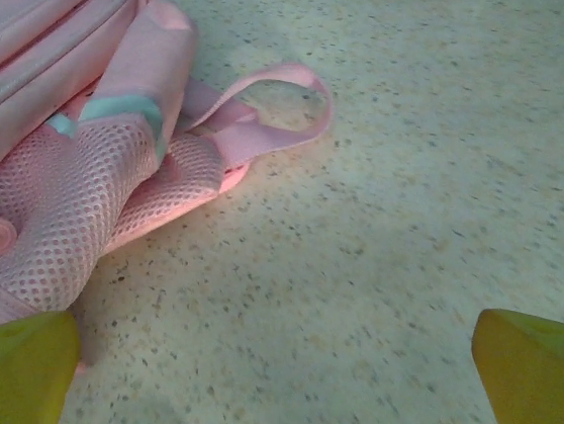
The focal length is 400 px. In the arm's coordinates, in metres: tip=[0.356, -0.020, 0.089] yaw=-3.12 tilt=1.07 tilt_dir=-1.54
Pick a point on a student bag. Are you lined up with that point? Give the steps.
Student bag: pixel (57, 141)
Going straight down, the gripper lands at: (280, 383)
Gap right in the image: about -0.098 m
Gap up in the image: about 0.093 m
Image right, in the arm's axes = (cos(yaw), sin(yaw)) = (cos(-3.12), sin(-3.12)) = (-1.000, -0.022)
Image up, in the arm's axes = (-sin(yaw), cos(yaw)) = (0.022, -1.000)
Move = gap right * image right + gap up * image up = -0.098 * (-1.000, -0.022) + 0.093 * (0.022, -1.000) = (0.100, -0.091) m
Target = tip + move = (0.356, -0.020) + (0.100, -0.091) = (0.456, -0.111) m
Distance to move = sqrt(0.100^2 + (-0.091)^2) = 0.135 m
Lined up (within 0.02 m)? 0.135 >= 0.02, so no
